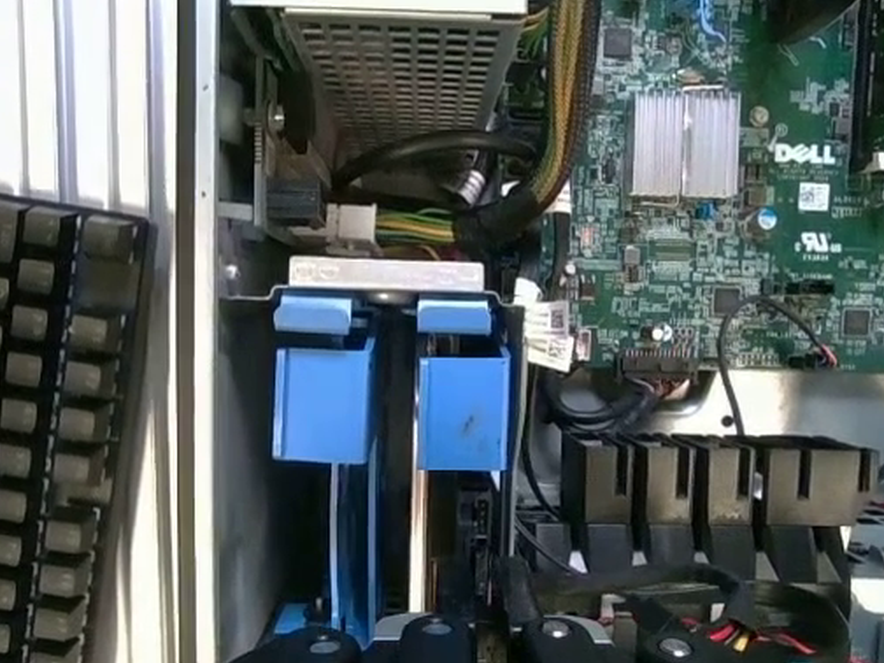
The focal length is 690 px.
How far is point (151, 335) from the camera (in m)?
0.315
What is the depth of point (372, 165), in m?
0.218
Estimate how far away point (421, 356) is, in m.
0.164
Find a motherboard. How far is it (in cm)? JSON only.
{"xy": [818, 183], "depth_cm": 29.5}
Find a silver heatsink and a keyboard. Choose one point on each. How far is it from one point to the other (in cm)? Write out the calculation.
Silver heatsink: at (684, 137), depth ≈ 28.5 cm
Keyboard: at (6, 300), depth ≈ 28.1 cm
Offset across the image ≈ 28.8 cm
Depth offset = 28.5 - 28.1 = 0.4 cm
Straight-line distance = √(offset across the image² + depth offset²) = √(28.8² + 0.4²) = 28.8 cm
